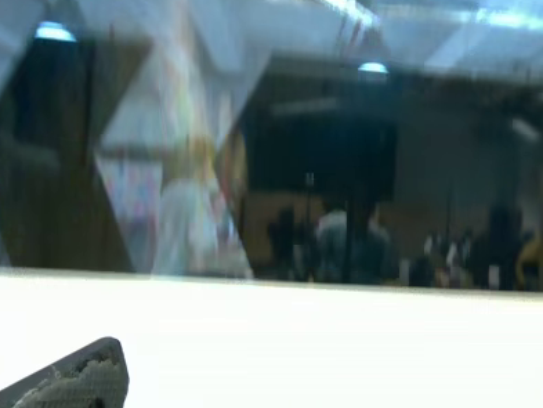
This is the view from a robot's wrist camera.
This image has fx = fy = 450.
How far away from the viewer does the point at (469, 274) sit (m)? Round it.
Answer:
0.81
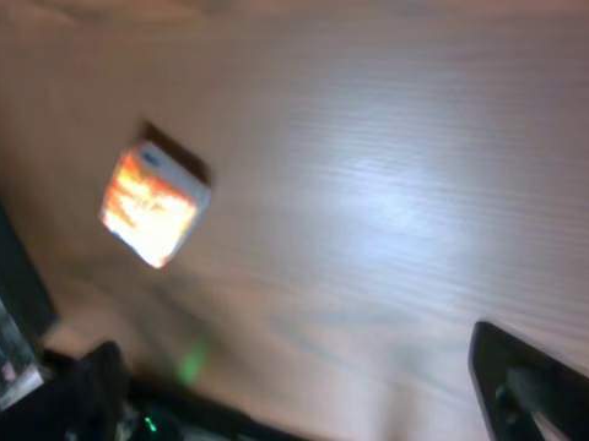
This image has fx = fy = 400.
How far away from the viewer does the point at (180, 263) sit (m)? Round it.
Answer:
0.31
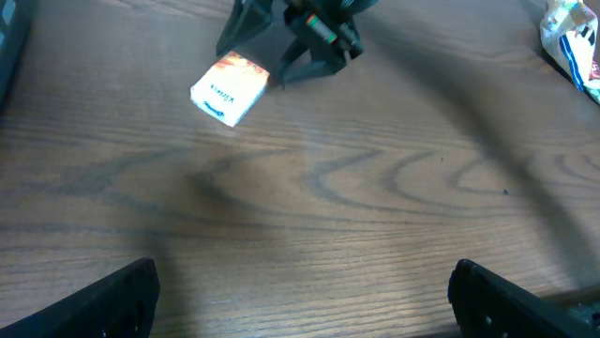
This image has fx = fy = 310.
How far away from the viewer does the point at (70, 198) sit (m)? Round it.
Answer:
0.24
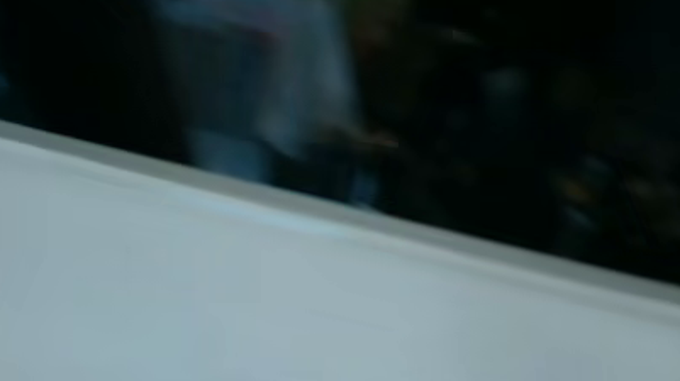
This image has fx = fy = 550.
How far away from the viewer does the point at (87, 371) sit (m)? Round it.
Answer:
0.68
